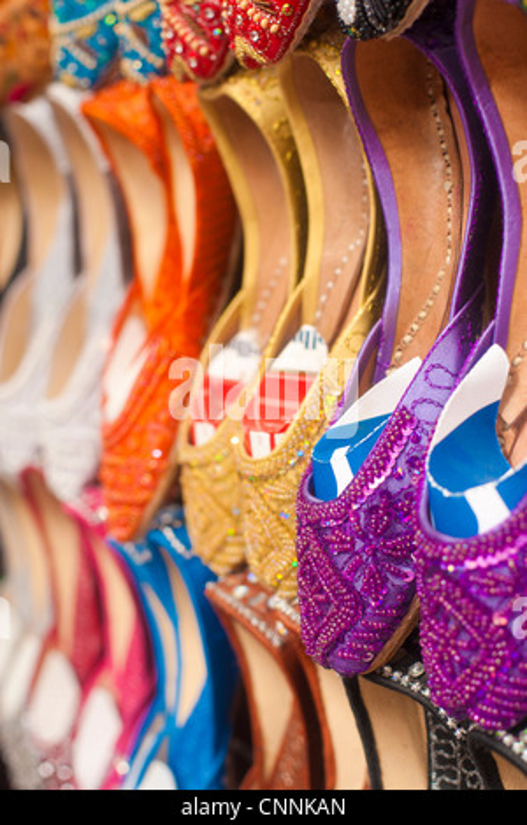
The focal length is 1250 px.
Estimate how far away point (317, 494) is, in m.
0.473
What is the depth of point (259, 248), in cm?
59.0
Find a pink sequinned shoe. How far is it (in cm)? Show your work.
Location: (99, 695)
Endpoints: (71, 787), (99, 495)
Size in the image = √((99 - 71)² + (787 - 495)²) = 293 px
Actual size ≈ 16.9 cm
Distance = focal length × actual size / size in the image = 1250 × 16.9 / 293 = 72.1 cm
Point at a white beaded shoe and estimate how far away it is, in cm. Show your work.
Location: (81, 316)
Endpoints: (71, 499), (81, 95)
Size in the image = √((81 - 71)² + (499 - 95)²) = 404 px
Actual size ≈ 23.1 cm
Distance = focal length × actual size / size in the image = 1250 × 23.1 / 404 = 71.5 cm
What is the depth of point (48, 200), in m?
0.780
